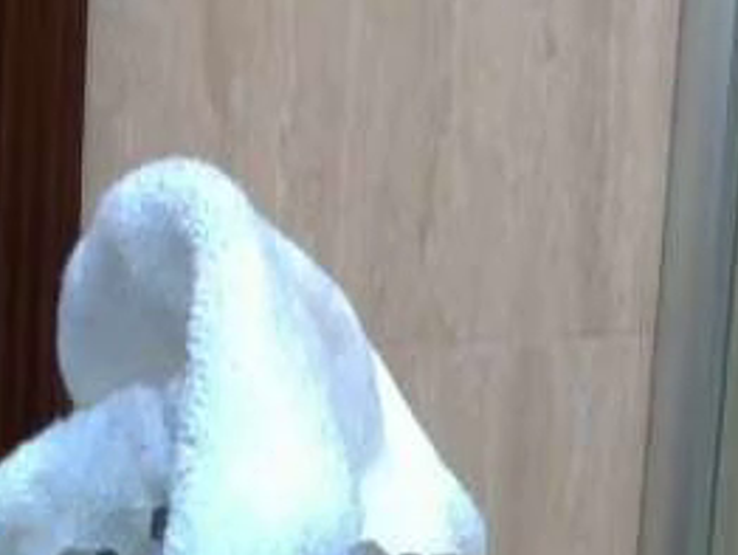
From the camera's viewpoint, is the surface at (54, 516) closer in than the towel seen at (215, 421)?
no
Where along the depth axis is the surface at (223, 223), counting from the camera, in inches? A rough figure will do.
7 inches
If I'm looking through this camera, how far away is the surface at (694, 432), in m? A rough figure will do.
0.76 metres
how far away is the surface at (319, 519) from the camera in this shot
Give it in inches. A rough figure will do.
7 inches
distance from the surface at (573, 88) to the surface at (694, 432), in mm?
227 millimetres
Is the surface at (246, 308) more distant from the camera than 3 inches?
yes
